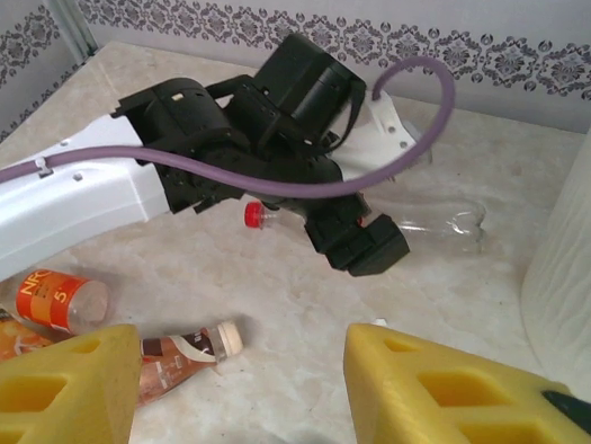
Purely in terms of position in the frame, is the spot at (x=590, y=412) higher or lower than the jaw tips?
Lower
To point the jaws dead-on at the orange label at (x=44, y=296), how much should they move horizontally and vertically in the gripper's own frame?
Left 20.1 centimetres, down 23.7 centimetres
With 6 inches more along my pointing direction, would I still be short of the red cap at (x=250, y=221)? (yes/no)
Yes
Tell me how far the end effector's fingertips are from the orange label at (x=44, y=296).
42.6 centimetres
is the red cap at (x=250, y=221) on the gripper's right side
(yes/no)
Yes
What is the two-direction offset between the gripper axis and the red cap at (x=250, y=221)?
Right 1.4 centimetres, down 19.5 centimetres
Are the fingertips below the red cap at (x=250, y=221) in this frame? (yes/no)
Yes
